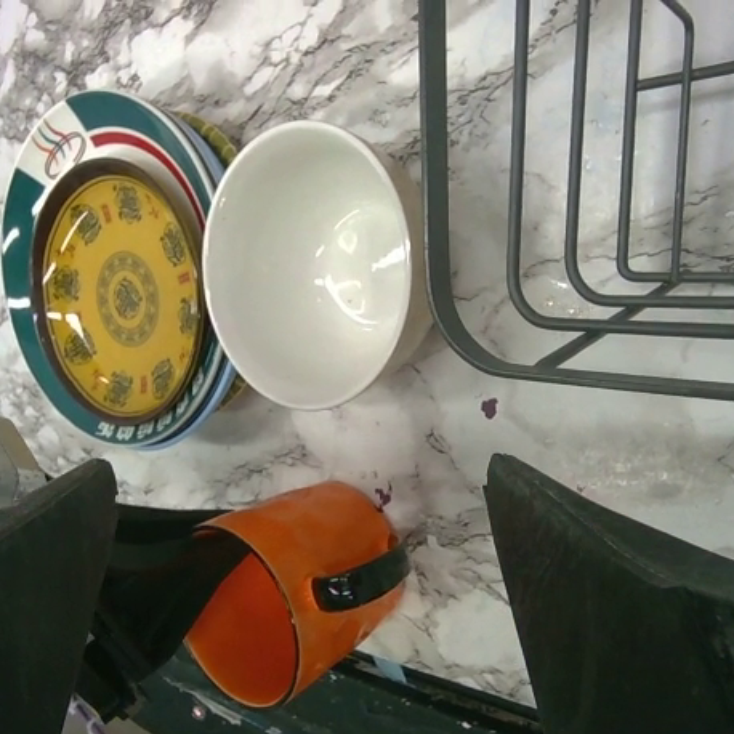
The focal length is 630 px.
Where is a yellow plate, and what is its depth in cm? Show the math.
Pixel: (119, 311)
Edge pixels: (100, 159), (134, 423)
Size in the image = √((134 − 100)² + (423 − 159)²) = 266 px
True size ≈ 15.0 cm
Depth = focal length × true size ÷ size in the image = 630 × 15.0 ÷ 266 = 35.5 cm
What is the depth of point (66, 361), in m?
0.399
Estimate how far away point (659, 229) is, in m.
0.221
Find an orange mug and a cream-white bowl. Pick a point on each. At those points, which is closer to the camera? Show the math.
Orange mug: at (322, 572), depth ≈ 26.8 cm
Cream-white bowl: at (314, 287), depth ≈ 31.4 cm
Depths: 26.8 < 31.4
Closer: orange mug
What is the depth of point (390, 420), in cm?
31.3
